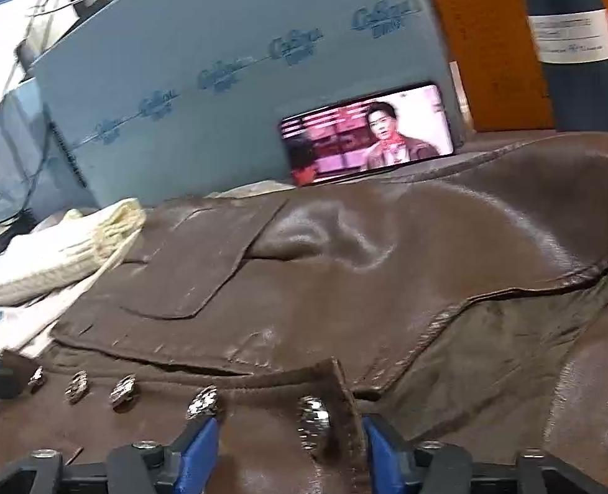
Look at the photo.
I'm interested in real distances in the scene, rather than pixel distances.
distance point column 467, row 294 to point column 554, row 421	79 millimetres
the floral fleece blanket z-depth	floral fleece blanket not found
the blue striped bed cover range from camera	not in frame
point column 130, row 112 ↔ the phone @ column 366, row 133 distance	278 millimetres
